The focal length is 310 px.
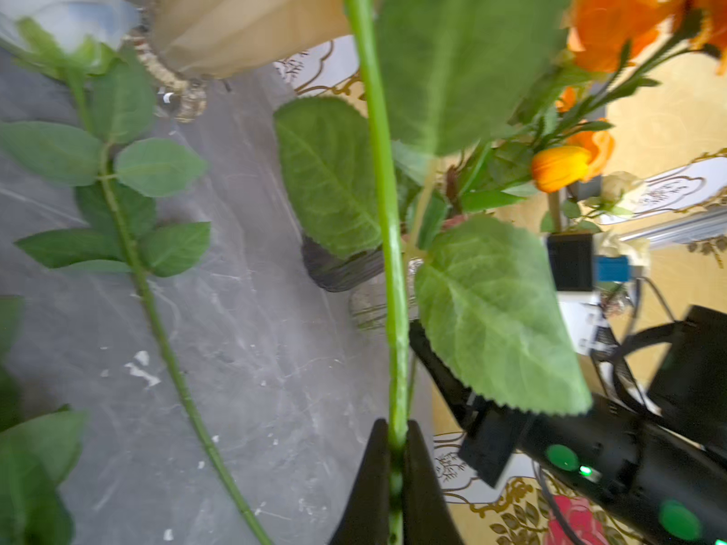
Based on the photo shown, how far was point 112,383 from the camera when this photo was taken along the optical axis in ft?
0.68

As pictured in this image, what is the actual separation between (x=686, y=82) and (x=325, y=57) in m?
0.61

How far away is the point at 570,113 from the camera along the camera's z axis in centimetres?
24.2

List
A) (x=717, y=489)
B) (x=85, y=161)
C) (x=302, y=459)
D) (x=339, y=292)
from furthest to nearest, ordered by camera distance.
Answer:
(x=339, y=292) > (x=302, y=459) > (x=85, y=161) > (x=717, y=489)

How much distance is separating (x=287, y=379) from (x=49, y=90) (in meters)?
0.28

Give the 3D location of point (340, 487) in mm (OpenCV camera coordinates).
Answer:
(-24, 235, 365)

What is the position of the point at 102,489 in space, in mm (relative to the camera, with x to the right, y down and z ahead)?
(-148, 116, 192)

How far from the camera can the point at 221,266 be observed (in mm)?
300

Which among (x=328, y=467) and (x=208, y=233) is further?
(x=328, y=467)

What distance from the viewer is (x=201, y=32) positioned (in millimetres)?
231

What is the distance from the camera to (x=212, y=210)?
30.7 cm

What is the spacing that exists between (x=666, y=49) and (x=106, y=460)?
43.3 cm

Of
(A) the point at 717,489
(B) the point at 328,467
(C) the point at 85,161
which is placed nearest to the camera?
(A) the point at 717,489

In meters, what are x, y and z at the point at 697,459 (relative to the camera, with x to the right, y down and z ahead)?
(0.178, 0.094, 0.148)

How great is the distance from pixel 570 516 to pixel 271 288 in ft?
2.15

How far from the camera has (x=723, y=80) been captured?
0.45 meters

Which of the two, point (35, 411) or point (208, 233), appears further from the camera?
point (208, 233)

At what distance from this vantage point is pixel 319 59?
1.609ft

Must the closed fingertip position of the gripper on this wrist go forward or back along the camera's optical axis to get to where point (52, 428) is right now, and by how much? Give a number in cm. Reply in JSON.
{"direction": "forward", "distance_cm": 6.5}

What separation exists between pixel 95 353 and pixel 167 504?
104 millimetres

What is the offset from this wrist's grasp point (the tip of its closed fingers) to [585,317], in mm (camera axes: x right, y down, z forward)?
(120, -23, 70)

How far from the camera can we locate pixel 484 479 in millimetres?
182

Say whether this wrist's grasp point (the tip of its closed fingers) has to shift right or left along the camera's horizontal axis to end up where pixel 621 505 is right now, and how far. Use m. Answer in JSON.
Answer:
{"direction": "right", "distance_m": 0.132}

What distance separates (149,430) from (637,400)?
315mm

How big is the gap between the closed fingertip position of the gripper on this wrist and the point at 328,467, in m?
0.31

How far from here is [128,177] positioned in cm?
21.6
